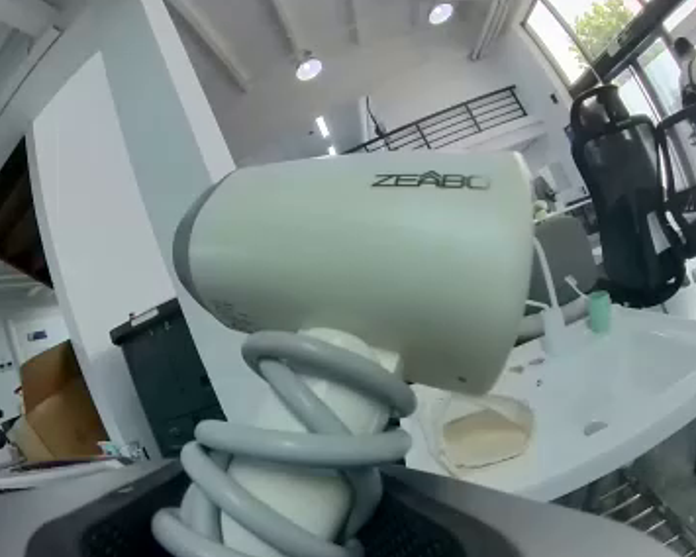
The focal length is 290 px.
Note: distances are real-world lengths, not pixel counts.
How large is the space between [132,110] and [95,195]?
0.852 meters

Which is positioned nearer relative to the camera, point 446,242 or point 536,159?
point 446,242

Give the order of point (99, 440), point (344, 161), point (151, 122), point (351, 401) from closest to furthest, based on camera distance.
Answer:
point (351, 401) < point (344, 161) < point (151, 122) < point (99, 440)

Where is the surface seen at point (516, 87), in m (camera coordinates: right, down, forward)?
(3.806, -4.152, 5.848)

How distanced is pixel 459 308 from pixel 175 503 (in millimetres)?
107

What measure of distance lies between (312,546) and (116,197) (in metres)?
1.799

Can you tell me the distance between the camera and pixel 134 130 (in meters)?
0.679

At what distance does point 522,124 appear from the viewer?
5951 millimetres

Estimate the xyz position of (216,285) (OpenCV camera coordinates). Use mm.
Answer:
(-49, 2, 103)

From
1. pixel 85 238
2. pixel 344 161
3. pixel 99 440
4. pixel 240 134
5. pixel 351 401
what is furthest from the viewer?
pixel 240 134

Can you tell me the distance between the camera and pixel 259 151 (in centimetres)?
597.6

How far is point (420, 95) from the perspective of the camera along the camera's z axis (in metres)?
6.071

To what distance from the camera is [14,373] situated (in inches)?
76.16

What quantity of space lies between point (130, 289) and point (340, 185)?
5.087ft

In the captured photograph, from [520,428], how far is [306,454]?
605 mm

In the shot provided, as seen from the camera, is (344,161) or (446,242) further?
(344,161)

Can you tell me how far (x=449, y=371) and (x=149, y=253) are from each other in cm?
166.1

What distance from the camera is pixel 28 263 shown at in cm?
176.4

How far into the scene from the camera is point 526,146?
236.60 inches

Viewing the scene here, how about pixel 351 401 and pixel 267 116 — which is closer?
pixel 351 401

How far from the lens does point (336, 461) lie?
6.9 centimetres

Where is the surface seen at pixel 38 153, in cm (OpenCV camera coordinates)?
(-156.7, -74.3, 99.3)

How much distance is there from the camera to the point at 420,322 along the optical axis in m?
0.091
